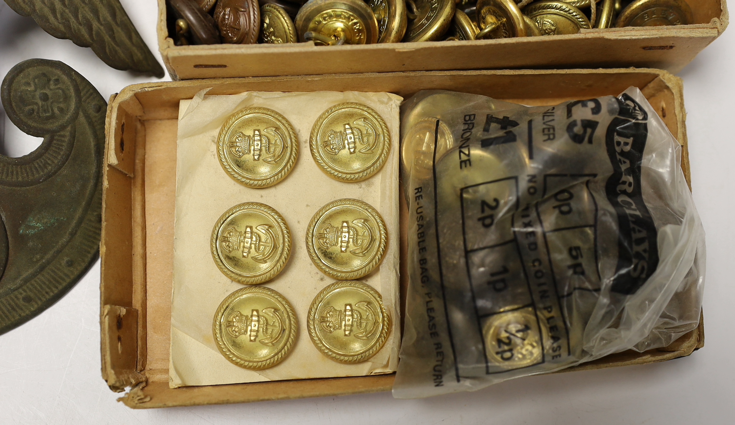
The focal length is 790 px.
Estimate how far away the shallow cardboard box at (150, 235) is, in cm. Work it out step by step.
Edges: (103, 205), (688, 175)
Physical size ≈ 16.9 cm
Size in pixels = √((688 − 103)² + (205 − 175)²) = 586 px
Distance = focal length × physical size ÷ size in pixels = 790 × 16.9 ÷ 586 = 22.8 cm
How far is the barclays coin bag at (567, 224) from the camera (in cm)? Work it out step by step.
Edges: (408, 241), (704, 241)
Physical size ≈ 7.4 cm
Size in pixels = 704 − 408 = 296 px
Distance = focal length × physical size ÷ size in pixels = 790 × 7.4 ÷ 296 = 19.8 cm
